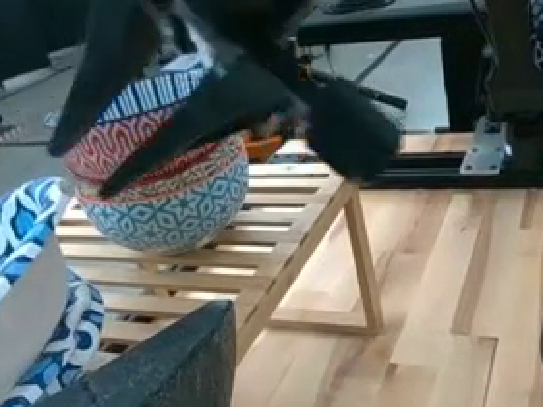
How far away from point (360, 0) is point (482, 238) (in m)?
0.726

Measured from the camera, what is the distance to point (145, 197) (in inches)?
15.36

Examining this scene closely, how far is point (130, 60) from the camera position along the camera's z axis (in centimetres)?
26.3

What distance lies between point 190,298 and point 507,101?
1.516 ft

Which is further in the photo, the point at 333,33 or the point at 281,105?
the point at 333,33

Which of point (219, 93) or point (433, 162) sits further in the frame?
point (433, 162)

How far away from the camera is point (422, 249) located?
68.4 centimetres

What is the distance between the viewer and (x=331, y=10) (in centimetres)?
124.7

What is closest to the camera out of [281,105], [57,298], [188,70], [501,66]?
[281,105]

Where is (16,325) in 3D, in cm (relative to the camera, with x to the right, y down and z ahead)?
(-9.6, 4.6, 24.6)

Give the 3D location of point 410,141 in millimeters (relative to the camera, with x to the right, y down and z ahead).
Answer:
(211, -93, 933)

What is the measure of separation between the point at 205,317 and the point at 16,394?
17.9 cm

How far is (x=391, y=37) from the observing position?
119.3 cm

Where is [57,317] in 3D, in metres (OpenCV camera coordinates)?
(-0.090, 0.048, 0.274)

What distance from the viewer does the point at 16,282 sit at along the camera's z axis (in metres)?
0.248

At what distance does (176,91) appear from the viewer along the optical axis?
0.417 meters

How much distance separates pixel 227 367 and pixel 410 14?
3.748 ft

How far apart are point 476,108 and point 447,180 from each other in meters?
0.455

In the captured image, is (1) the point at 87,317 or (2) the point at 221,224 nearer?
(1) the point at 87,317

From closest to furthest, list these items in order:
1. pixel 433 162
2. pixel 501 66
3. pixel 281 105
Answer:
pixel 281 105 → pixel 501 66 → pixel 433 162

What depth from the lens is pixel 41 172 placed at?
361.2 cm

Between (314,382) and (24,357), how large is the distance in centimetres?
32.8

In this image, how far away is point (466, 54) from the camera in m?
1.150
